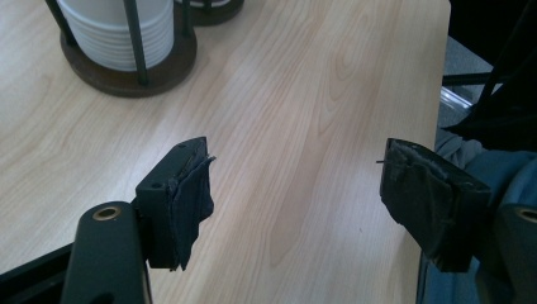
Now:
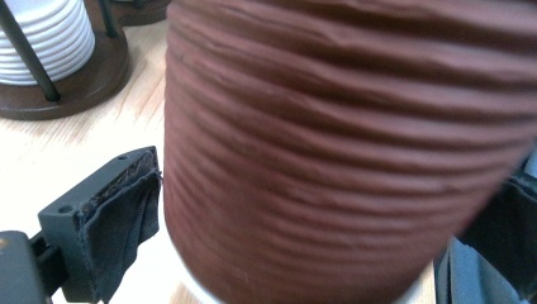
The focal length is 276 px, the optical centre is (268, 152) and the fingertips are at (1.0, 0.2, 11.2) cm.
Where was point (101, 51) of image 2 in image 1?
[177, 48]
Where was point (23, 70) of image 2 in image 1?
[130, 60]
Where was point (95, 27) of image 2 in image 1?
[176, 28]
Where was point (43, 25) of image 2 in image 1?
[151, 30]
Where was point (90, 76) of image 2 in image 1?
[168, 68]
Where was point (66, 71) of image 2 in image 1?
[153, 63]
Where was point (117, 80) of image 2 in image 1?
[186, 72]
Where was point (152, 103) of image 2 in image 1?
[211, 93]
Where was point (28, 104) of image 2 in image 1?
[126, 86]
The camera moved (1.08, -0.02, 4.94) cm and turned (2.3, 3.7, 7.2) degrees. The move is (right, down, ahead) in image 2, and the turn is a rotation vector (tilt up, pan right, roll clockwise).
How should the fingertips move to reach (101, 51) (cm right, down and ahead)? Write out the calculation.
Same point in image 1: (177, 48)
Lens distortion: small
Without the rotation = (177, 48) rotated by (-2.3, -3.7, -7.2) degrees = (146, 71)
Shift in x = 146 - 101 = 45 px
Pixels from centre = 146 - 268 = -122 px
Depth = (focal length * move right - pixels from centre * move ahead) / shift = (276 * 1.08 - (-122) * 4.94) / 45 = (298.08 - (-602.68)) / 45 = 900.76 / 45 = 20.0 cm
Right of the camera = (x - centre x) * depth / focal length = (101 - 268) * 20.0 / 276 = -12.1 cm
Down from the camera = (y - centre y) * depth / focal length = (51 - 152) * 20.0 / 276 = -7.3 cm
From the fingertips = (right, down, depth) - fingertips = (-12.1, -7.3, 20.0) - (1.0, 0.2, 11.2) = (-13.1, -7.5, 8.8) cm
Would the fingertips close on that exact spot? no
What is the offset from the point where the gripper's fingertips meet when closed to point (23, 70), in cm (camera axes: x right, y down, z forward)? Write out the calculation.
Same point in image 1: (130, 60)
Lens distortion: small
Without the rotation = (130, 60) rotated by (-2.3, -3.7, -7.2) degrees = (99, 89)
Shift in x = 99 - 23 = 76 px
Pixels from centre = 99 - 268 = -169 px
Depth = (focal length * move right - pixels from centre * move ahead) / shift = (276 * 1.08 - (-169) * 4.94) / 76 = (298.08 - (-834.86)) / 76 = 1132.94 / 76 = 14.9 cm
Right of the camera ≈ -13.4 cm
Down from the camera ≈ -4.5 cm
From the fingertips = (right, down, depth) - fingertips = (-13.4, -4.5, 14.9) - (1.0, 0.2, 11.2) = (-14.4, -4.7, 3.7) cm
Would the fingertips close on that exact spot? no
